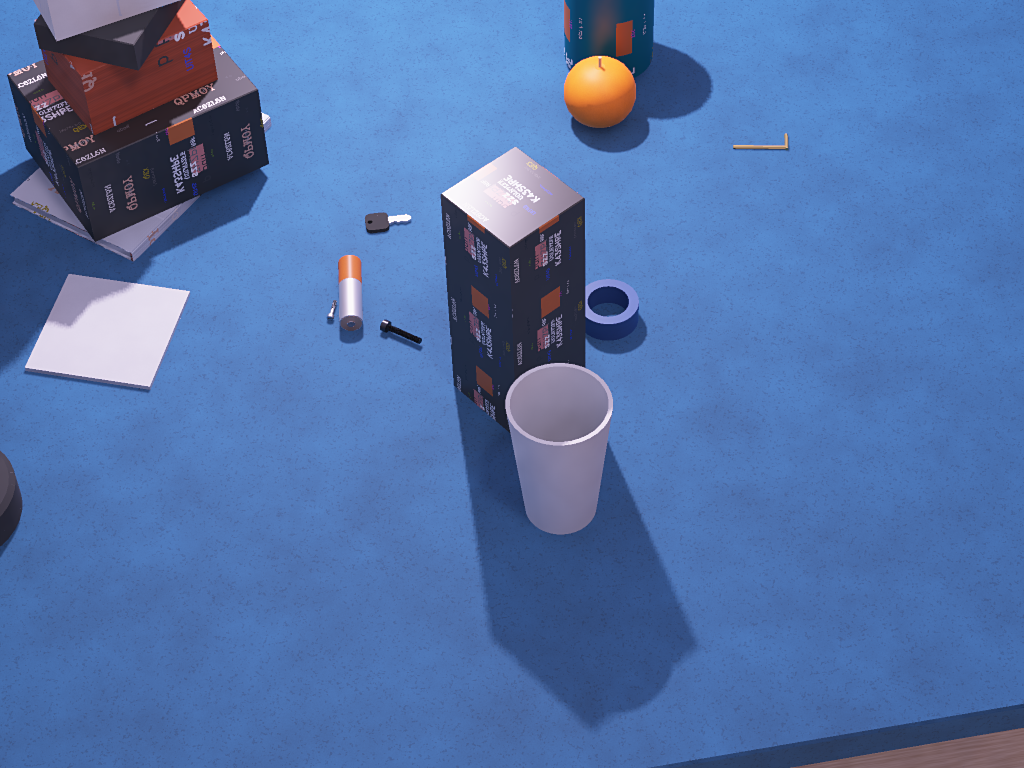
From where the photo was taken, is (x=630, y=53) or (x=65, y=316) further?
(x=630, y=53)

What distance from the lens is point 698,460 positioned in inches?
66.05

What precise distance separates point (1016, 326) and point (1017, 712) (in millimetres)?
346

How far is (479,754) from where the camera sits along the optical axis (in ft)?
4.99

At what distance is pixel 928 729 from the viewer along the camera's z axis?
5.032ft

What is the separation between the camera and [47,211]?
185.0 centimetres

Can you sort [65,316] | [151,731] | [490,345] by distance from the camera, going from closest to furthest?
[151,731], [490,345], [65,316]

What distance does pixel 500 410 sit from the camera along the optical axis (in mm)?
1690

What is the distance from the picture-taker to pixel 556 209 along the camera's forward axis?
5.128ft

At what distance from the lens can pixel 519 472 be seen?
160.4cm

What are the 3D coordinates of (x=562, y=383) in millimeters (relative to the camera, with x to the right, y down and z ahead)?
(35, 0, 1600)

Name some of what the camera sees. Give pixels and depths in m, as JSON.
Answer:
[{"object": "cup", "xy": [559, 467], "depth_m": 1.565}]

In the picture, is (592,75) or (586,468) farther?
(592,75)

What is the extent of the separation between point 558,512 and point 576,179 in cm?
36.7

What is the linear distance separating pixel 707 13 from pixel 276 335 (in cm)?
51.2

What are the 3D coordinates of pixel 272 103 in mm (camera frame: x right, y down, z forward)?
(-203, -238, 1942)

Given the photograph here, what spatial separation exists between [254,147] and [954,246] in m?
0.57

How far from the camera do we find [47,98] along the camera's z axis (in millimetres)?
1814
